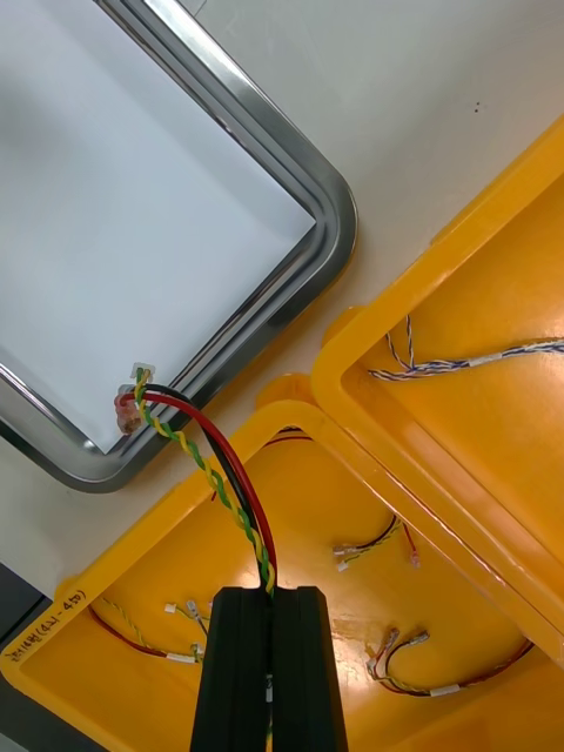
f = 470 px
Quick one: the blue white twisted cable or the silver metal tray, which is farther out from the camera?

The blue white twisted cable.

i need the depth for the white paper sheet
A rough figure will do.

28 centimeters.

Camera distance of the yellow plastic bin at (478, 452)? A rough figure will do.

31 centimeters.

